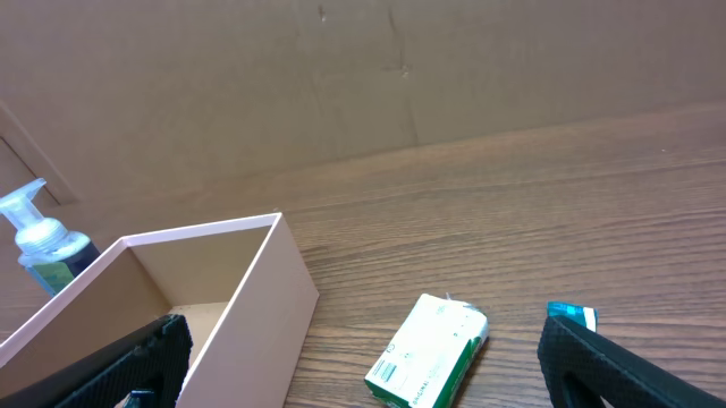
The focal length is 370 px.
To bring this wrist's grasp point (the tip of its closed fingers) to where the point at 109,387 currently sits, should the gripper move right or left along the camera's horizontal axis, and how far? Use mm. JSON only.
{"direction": "left", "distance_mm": 46}

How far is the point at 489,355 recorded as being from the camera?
273 millimetres

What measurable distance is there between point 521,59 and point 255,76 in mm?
413

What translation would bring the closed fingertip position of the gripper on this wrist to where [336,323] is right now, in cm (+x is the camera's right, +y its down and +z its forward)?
(-2.1, 7.7, 24.4)

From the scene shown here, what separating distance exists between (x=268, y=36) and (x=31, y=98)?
537 millimetres

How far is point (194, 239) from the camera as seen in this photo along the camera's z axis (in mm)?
354

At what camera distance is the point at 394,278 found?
37.1 cm

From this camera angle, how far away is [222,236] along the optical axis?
34.7cm

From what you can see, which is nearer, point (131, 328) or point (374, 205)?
point (131, 328)

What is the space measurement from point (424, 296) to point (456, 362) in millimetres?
65

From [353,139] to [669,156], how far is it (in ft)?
1.424

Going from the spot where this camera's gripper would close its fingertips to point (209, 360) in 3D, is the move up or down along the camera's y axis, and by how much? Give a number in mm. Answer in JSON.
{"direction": "down", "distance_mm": 56}

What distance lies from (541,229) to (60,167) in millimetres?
969

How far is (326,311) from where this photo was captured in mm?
357

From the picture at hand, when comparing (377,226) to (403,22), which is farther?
(403,22)

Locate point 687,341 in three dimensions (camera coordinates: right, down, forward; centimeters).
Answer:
(22.0, 9.3, 24.4)

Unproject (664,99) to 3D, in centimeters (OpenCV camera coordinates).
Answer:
(42.7, -14.5, 51.1)

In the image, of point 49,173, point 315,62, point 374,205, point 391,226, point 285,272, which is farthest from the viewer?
point 49,173

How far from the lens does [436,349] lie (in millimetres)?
258

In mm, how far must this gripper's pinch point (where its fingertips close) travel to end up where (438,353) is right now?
184

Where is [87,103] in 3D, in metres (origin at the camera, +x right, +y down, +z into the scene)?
(-0.528, -0.192, 0.708)

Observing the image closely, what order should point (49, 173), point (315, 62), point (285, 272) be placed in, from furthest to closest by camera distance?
point (49, 173), point (315, 62), point (285, 272)

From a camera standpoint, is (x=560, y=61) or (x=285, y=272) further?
(x=560, y=61)

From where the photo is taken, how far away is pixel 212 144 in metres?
0.702

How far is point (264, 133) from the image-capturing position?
66.8 cm

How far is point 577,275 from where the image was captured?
0.313 meters

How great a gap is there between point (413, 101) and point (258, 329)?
1.439 ft
